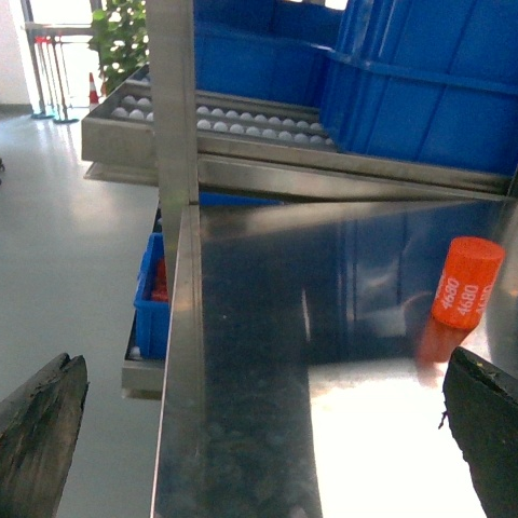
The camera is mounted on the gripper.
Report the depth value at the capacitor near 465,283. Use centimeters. 41.4 centimeters
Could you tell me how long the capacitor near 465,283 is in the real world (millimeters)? 95 millimeters
